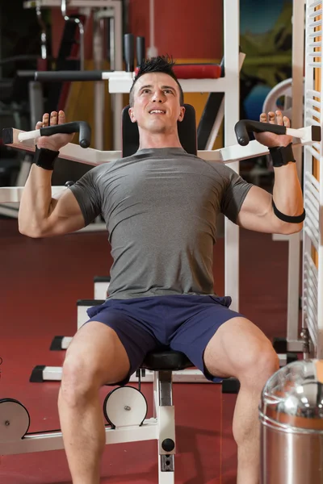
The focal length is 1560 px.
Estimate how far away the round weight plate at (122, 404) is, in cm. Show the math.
Endpoints: (103, 406), (147, 407)
Real size ≈ 12.4 cm
Apparent size = √((147 − 103)² + (407 − 406)²) = 44 px
Depth = focal length × real size / apparent size = 1560 × 12.4 / 44 = 439.6 cm
